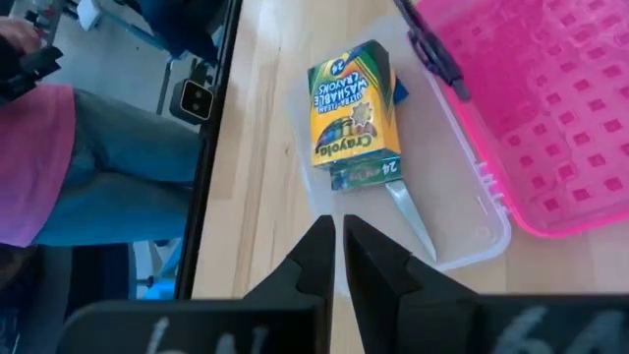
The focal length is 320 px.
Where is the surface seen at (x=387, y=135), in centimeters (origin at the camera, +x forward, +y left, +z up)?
(25.1, -6.0, 3.2)

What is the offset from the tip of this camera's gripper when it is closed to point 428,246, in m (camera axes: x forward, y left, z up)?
(0.136, -0.080, -0.036)

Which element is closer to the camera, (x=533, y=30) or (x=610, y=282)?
(x=610, y=282)

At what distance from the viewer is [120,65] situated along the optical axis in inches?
103.97

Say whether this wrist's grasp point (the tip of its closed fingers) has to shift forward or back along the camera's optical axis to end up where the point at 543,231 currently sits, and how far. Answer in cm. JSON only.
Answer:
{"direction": "forward", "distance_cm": 9.5}

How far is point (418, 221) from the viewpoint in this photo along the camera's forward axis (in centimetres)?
25.3

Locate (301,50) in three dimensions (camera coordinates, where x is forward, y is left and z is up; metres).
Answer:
(0.382, 0.013, 0.151)

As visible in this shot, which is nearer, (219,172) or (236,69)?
(219,172)

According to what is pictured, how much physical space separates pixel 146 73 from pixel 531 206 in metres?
2.657

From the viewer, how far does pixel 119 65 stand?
2654 millimetres

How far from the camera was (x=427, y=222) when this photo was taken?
0.833 ft

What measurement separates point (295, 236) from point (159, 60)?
2.411m

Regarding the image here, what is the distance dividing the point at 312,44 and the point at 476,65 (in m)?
0.188

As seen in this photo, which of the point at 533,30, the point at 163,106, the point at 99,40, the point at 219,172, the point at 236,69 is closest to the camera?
the point at 533,30

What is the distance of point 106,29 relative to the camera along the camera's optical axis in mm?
2995

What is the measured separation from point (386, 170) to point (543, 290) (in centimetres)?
13.4

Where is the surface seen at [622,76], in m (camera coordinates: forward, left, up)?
(0.208, -0.205, 0.066)

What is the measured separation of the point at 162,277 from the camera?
1454 mm

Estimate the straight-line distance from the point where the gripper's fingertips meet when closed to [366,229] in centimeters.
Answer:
1.9

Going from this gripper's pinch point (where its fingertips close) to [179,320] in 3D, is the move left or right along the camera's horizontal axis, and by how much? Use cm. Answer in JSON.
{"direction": "left", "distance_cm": 2.5}

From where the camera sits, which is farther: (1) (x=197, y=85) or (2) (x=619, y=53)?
(1) (x=197, y=85)

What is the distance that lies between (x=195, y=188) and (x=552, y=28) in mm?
407

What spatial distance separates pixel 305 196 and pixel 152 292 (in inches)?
55.85

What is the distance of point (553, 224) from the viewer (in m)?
0.208

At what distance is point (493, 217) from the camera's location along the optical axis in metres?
0.229

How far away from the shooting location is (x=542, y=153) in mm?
222

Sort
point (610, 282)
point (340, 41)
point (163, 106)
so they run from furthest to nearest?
point (163, 106)
point (340, 41)
point (610, 282)
